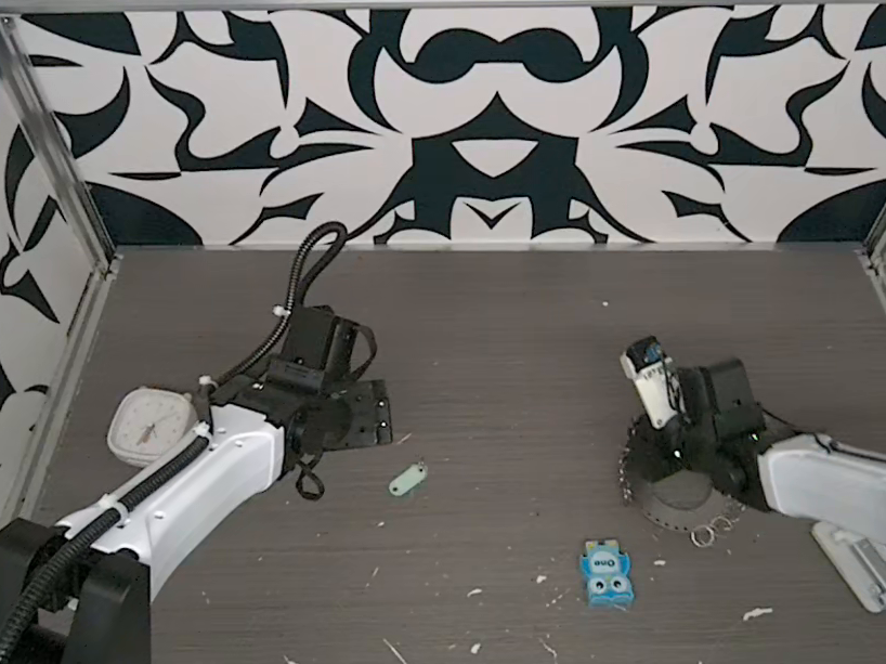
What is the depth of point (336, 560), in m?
0.93
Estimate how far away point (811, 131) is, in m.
1.13
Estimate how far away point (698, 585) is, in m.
0.93
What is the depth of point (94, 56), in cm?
103.5
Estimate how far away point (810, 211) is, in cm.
122.3
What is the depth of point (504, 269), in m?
1.23
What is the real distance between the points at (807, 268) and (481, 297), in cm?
49.4
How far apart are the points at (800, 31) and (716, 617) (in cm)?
70.4
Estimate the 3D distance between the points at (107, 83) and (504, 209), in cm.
56.0
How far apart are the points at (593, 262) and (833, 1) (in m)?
0.47
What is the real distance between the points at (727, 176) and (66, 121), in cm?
92.0
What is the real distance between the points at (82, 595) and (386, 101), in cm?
78.9
